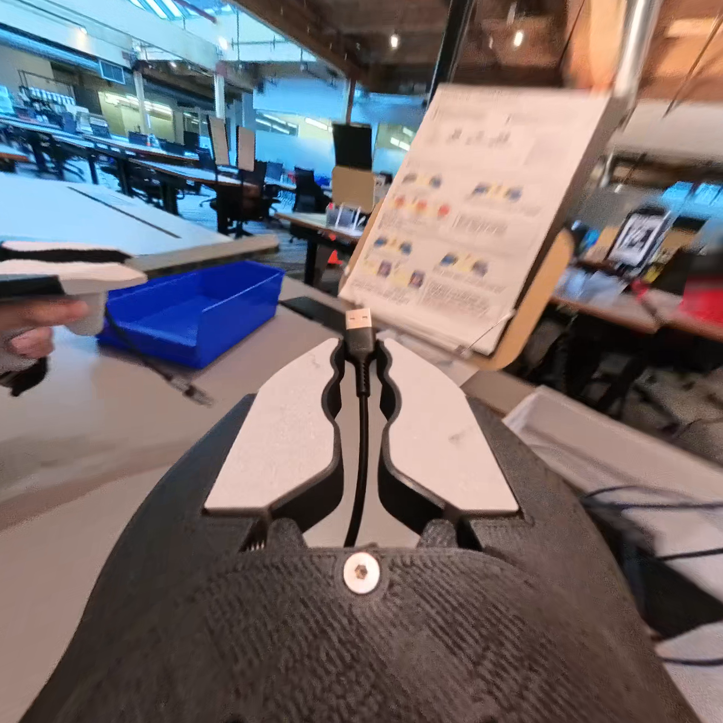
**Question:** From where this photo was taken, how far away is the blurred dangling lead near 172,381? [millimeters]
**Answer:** 412

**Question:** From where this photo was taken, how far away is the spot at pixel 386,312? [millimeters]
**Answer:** 530

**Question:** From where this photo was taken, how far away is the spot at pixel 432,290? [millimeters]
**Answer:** 508

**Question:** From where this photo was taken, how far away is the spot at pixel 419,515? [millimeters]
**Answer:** 70

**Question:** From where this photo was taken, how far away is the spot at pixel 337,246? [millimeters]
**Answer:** 2250

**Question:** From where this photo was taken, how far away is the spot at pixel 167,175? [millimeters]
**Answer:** 3054

